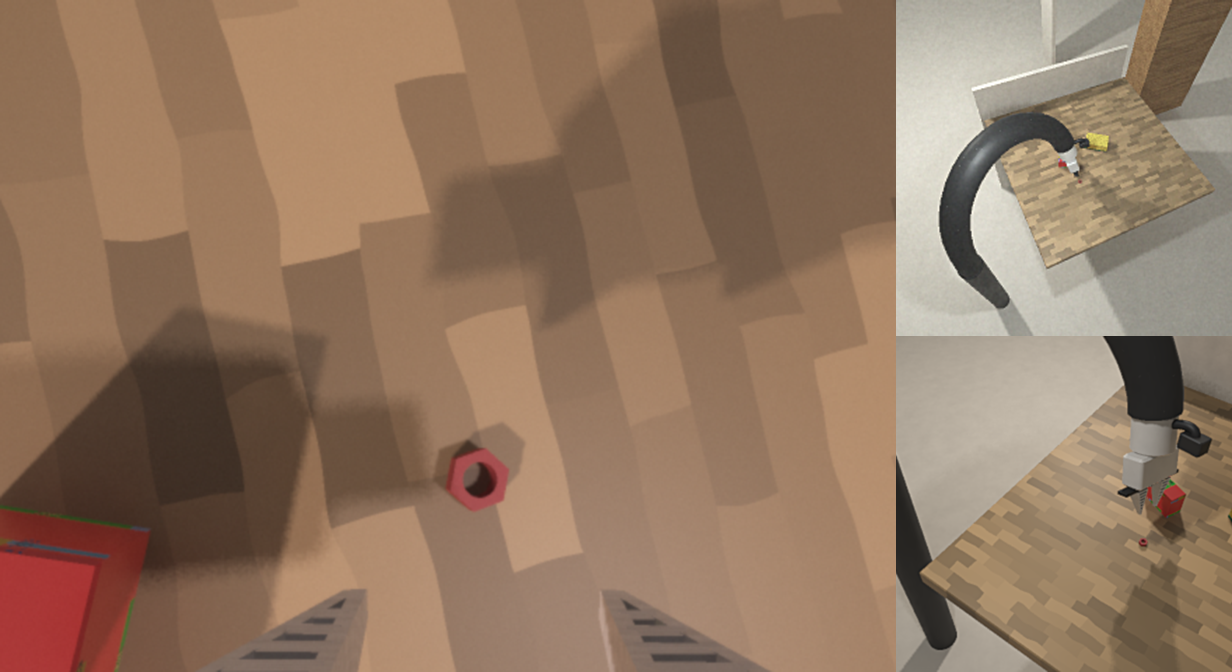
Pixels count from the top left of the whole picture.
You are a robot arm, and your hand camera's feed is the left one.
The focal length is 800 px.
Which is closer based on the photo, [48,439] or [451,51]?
[48,439]

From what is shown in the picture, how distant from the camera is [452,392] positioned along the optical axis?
19.3 cm

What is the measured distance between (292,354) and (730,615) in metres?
0.127

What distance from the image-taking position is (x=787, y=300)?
21.3cm

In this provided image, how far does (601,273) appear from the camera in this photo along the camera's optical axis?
20.4cm

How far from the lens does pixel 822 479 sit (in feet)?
0.685

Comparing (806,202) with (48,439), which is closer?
(48,439)

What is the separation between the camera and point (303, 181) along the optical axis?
192 mm

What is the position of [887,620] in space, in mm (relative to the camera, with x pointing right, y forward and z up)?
(115, 207, -75)

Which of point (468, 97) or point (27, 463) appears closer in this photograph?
point (27, 463)

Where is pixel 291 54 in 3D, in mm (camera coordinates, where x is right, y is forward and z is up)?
(-38, 196, 69)

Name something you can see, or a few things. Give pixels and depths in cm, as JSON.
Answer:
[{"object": "box", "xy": [42, 610], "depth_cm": 12.9}, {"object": "nut", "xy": [493, 485], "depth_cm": 18.7}]

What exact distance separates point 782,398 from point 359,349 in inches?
4.38

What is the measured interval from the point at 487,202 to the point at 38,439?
0.117 metres

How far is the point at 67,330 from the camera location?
179mm

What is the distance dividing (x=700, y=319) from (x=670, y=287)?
0.011 meters

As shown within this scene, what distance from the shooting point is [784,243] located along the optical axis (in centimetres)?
21.5

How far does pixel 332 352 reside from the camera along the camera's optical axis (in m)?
0.189
